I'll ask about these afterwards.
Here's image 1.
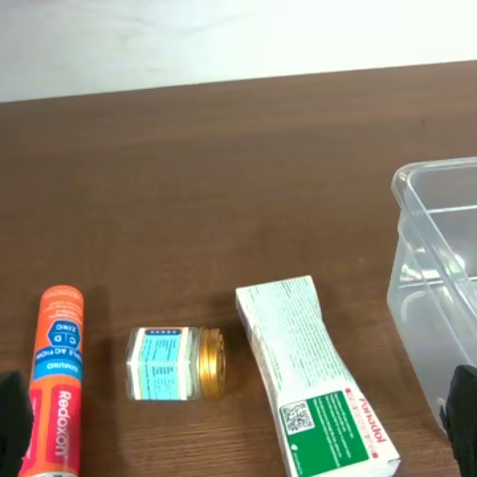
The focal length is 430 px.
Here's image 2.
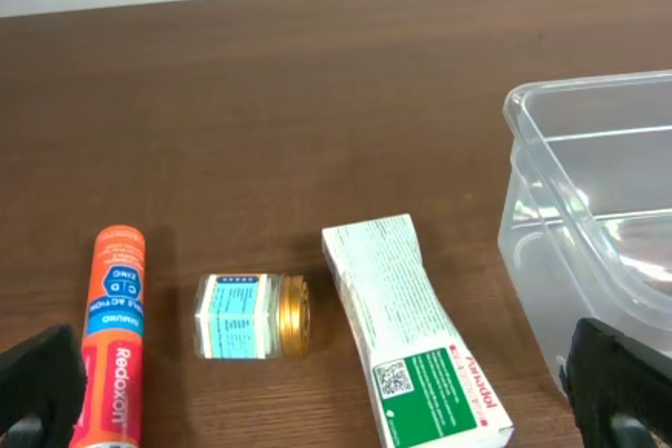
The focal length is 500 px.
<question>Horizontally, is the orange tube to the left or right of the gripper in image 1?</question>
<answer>left</answer>
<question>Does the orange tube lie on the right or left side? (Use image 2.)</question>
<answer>left</answer>
